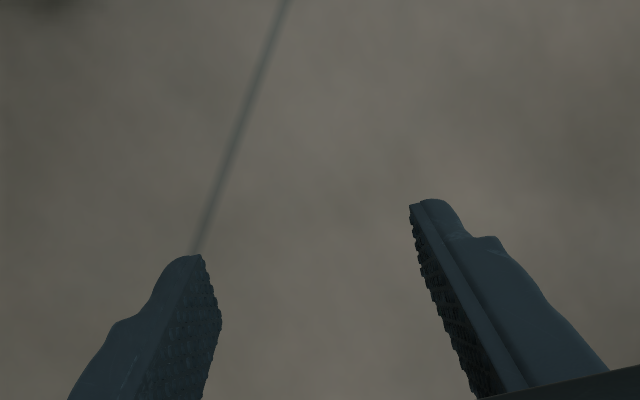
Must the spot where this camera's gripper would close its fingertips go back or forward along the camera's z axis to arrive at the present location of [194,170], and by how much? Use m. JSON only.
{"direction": "forward", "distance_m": 0.457}

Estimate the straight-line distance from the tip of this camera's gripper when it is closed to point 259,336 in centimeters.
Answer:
47.8

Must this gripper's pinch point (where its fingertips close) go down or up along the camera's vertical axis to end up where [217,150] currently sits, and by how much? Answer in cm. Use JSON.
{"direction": "up", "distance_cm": 7.2}

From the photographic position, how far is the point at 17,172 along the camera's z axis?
0.616m

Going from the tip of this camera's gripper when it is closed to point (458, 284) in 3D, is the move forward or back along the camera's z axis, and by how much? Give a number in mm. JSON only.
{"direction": "back", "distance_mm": 60}

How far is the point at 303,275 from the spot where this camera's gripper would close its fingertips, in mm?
472

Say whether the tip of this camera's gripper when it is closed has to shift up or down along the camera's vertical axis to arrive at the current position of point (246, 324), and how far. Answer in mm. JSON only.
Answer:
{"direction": "down", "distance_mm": 111}

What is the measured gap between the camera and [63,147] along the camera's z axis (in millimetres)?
624

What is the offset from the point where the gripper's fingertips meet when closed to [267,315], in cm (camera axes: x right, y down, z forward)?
(-5.3, 10.2, 46.0)

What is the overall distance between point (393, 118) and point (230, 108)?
178mm

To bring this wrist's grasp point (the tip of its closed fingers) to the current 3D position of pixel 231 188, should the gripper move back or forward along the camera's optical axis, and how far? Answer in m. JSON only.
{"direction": "forward", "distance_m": 0.462}

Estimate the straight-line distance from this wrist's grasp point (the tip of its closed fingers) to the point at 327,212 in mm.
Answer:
476

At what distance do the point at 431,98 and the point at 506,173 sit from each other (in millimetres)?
120

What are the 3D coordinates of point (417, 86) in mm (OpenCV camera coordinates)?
(109, -127, 684)

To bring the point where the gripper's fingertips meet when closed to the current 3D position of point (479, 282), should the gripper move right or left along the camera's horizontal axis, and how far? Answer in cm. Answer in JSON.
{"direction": "right", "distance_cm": 3.4}

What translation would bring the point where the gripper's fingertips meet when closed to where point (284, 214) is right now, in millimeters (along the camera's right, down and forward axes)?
(-36, -4, 469)

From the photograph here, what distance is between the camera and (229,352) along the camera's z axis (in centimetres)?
63.7

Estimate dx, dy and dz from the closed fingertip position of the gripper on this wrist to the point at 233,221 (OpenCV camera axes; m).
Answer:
(-0.089, 0.003, 0.460)

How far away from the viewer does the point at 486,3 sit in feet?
2.301

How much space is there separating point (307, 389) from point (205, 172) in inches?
9.95
